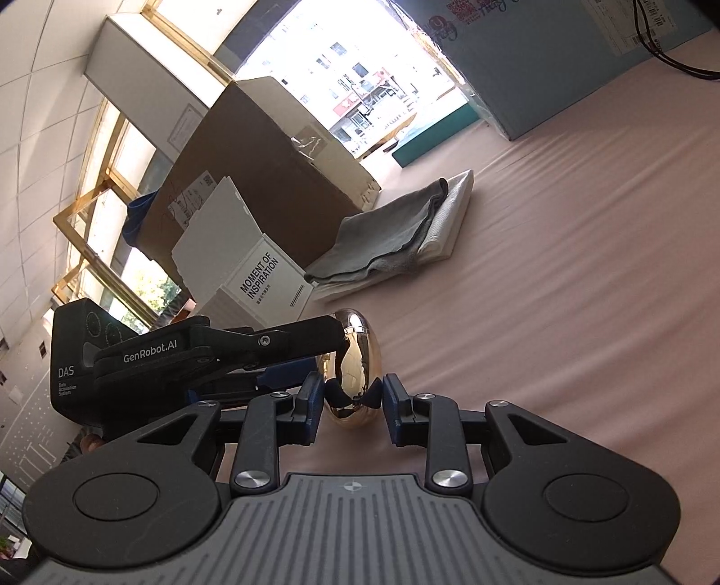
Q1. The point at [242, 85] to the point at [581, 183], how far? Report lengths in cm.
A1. The segment joining the point at [242, 85] and the point at [581, 183] has a length of 42.9 centimeters.

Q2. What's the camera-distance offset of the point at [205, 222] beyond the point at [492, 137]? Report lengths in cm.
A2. Seen from the camera, the point at [205, 222] lies further off than the point at [492, 137] by about 9.9 centimeters.

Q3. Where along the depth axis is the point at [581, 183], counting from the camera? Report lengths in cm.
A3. From the lens, the point at [581, 183] is about 17.3 centimeters away.

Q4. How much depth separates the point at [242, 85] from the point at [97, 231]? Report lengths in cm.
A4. Compared with the point at [242, 85], the point at [97, 231] is farther from the lens by 283.6 centimeters.

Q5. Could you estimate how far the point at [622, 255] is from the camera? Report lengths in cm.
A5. The point at [622, 255] lies at roughly 11.8 centimeters from the camera.

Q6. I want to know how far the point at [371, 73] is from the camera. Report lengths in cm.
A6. The distance between the lens and the point at [371, 73] is 279.9 centimeters.

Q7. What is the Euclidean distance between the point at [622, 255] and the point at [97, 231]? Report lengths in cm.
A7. The point at [622, 255] and the point at [97, 231] are 455.8 centimeters apart.

